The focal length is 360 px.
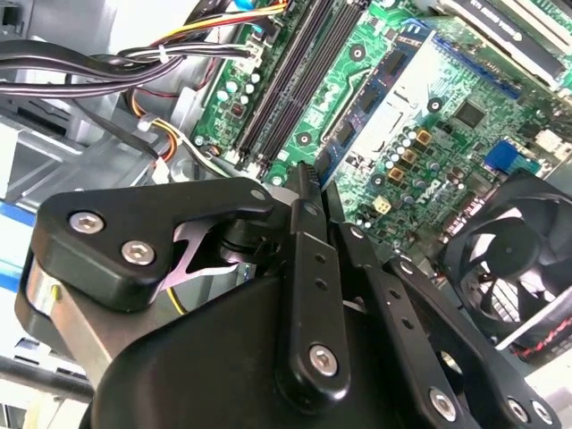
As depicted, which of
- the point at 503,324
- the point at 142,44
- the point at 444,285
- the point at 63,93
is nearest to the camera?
the point at 63,93

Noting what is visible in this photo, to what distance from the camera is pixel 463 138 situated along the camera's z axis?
0.290 m

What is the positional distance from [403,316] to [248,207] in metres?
0.053

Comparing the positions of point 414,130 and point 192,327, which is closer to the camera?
point 192,327

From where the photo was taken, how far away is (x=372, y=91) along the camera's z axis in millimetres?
158

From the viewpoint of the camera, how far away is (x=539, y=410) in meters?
0.084

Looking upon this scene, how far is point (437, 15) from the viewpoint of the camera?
0.214 meters

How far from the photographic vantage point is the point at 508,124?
28.4 centimetres

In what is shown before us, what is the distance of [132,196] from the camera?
3.47 inches

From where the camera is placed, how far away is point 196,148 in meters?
0.286

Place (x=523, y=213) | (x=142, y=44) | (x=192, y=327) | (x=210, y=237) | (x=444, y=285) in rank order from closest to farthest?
(x=192, y=327)
(x=210, y=237)
(x=523, y=213)
(x=142, y=44)
(x=444, y=285)

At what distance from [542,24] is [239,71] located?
21.3 cm

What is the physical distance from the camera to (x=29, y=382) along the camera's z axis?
19.3cm

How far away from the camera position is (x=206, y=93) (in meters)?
0.279

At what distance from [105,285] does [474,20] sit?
8.37 inches

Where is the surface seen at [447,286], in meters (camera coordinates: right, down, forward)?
(0.137, 0.063, 0.297)

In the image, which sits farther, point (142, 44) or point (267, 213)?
point (142, 44)

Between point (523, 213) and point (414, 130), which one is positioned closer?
point (523, 213)

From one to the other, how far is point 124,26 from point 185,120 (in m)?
0.080

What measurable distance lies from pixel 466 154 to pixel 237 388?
296 millimetres

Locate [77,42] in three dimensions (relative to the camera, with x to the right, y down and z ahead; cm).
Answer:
(-15.9, -12.9, 26.7)

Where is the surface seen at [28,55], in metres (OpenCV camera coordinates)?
(-0.118, -0.072, 0.162)

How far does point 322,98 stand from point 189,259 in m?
0.205
